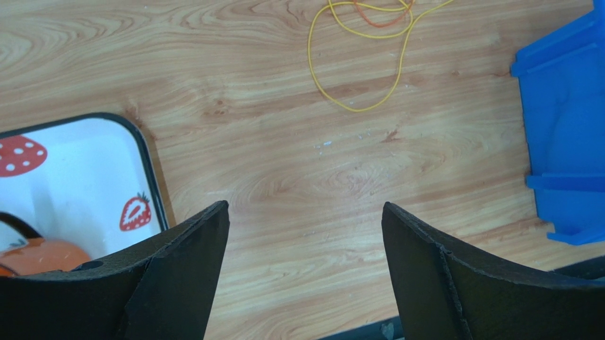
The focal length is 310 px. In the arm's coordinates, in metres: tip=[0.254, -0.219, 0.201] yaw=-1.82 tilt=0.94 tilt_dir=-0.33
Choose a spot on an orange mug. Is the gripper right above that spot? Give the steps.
Orange mug: at (43, 255)
Where the gripper would land: (285, 200)
Error right in the image ≈ -0.210 m
Error up in the image ≈ -0.049 m
Image right, in the arm's axes = (cos(yaw), sin(yaw)) = (cos(-1.82), sin(-1.82)) = (-0.247, -0.969)
Image up, in the arm's axes = (-sin(yaw), cos(yaw)) = (0.969, -0.247)
Move = error right × image right + error up × image up = -0.210 × (-0.247, -0.969) + (-0.049) × (0.969, -0.247) = (0.004, 0.216) m
New position = tip + move = (0.254, -0.219) + (0.004, 0.216) = (0.258, -0.003) m
Distance to move = √(0.004² + 0.216²) = 0.216 m
Lined up (within 0.02 m)? 0.216 ≥ 0.02, so no
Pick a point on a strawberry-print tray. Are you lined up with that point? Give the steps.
Strawberry-print tray: at (78, 183)
Where the gripper would land: (285, 200)
Error right in the image ≈ -0.212 m
Error up in the image ≈ 0.014 m
Image right, in the arm's axes = (cos(yaw), sin(yaw)) = (cos(-1.82), sin(-1.82)) = (-0.247, -0.969)
Image up, in the arm's axes = (-sin(yaw), cos(yaw)) = (0.969, -0.247)
Move = error right × image right + error up × image up = -0.212 × (-0.247, -0.969) + 0.014 × (0.969, -0.247) = (0.066, 0.202) m
New position = tip + move = (0.254, -0.219) + (0.066, 0.202) = (0.320, -0.017) m
Distance to move = √(0.066² + 0.202²) = 0.213 m
Lined up (within 0.02 m)? 0.213 ≥ 0.02, so no
